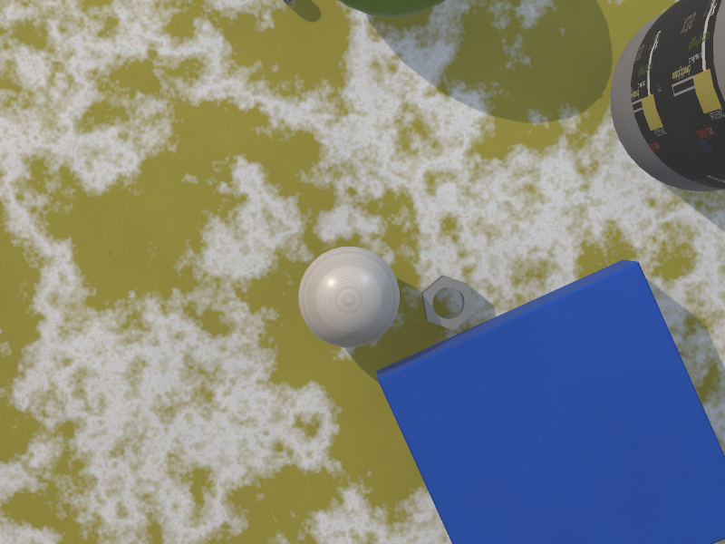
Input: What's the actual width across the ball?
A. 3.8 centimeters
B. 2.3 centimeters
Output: A
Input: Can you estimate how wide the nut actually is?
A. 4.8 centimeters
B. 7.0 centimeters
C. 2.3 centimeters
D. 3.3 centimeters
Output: C
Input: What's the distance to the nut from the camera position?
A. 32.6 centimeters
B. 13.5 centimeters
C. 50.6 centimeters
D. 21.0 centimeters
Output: C
